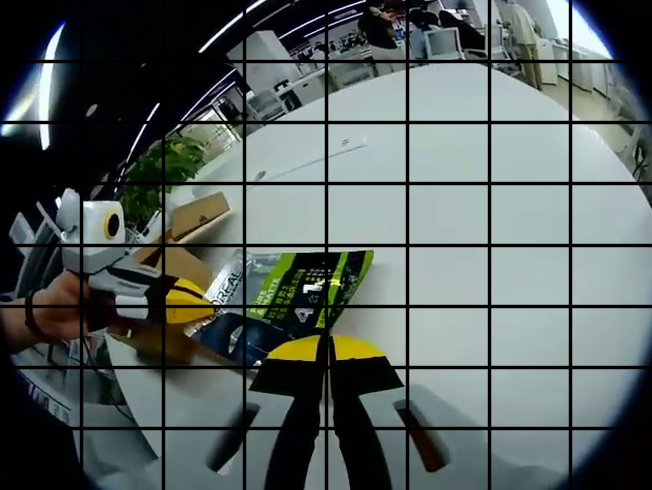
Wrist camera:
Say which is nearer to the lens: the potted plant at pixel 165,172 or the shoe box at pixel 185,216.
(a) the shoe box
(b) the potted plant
a
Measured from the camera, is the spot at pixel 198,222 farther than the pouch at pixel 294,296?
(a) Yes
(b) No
a
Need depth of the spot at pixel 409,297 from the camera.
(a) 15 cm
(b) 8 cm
a
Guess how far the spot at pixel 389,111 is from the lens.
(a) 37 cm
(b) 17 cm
a
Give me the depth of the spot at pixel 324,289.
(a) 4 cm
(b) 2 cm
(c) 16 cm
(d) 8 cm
c
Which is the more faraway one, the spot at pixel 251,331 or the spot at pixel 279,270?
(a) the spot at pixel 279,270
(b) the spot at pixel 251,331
a
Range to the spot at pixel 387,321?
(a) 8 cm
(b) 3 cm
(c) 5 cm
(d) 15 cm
d
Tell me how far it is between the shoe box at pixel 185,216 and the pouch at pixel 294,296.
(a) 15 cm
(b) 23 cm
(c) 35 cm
b
